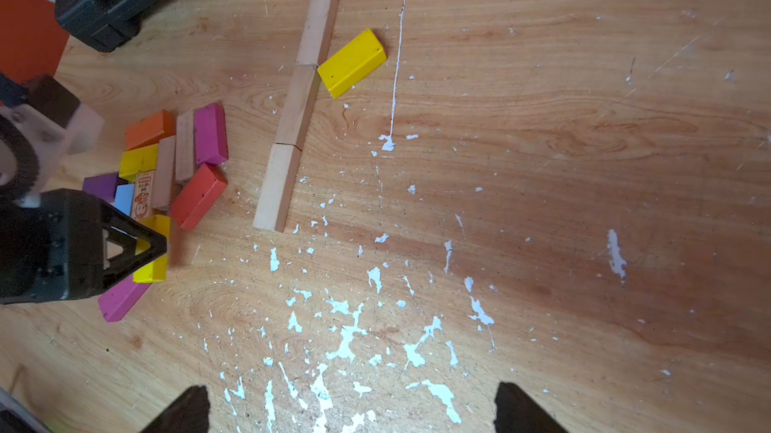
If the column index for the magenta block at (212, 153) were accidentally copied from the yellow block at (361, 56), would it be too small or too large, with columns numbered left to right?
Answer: too large
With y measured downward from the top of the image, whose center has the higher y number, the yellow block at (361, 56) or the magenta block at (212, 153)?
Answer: the magenta block
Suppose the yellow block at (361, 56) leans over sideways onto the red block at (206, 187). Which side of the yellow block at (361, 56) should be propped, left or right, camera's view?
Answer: left
